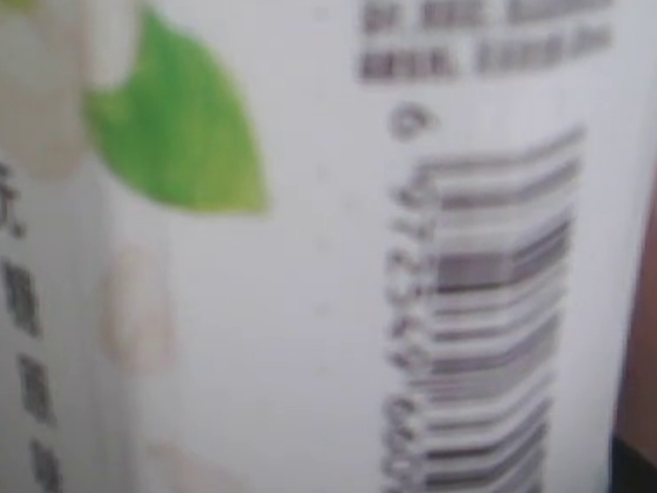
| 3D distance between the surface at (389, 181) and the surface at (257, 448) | 0.019 m |
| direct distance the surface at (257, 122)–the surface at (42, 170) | 0.014 m |
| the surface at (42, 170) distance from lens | 0.051 m |
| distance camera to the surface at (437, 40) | 0.049 m |
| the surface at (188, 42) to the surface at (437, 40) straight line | 0.014 m |
